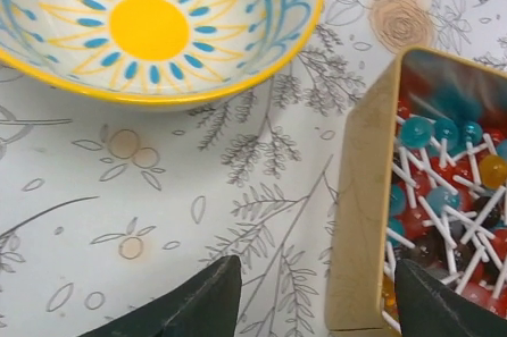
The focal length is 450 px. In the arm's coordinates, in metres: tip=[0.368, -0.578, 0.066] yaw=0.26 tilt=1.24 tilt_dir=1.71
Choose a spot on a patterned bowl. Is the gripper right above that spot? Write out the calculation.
Patterned bowl: at (156, 23)
Spot straight below the gripper: (286, 287)
Gap right in the picture ≈ -0.064 m
Gap up in the picture ≈ 0.103 m
Picture right, in the arm's axes = (cos(yaw), sin(yaw)) = (cos(0.26), sin(0.26)) = (0.966, 0.257)
Picture up, in the arm's axes = (-sin(yaw), cos(yaw)) = (-0.257, 0.966)
Move = gap right × picture right + gap up × picture up = -0.064 × (0.966, 0.257) + 0.103 × (-0.257, 0.966) = (-0.088, 0.083) m
Target = tip + move = (0.368, -0.578) + (-0.088, 0.083) = (0.280, -0.495) m
Distance to move = √((-0.088)² + 0.083²) = 0.121 m
Lined up (within 0.02 m)? 0.121 ≥ 0.02, so no
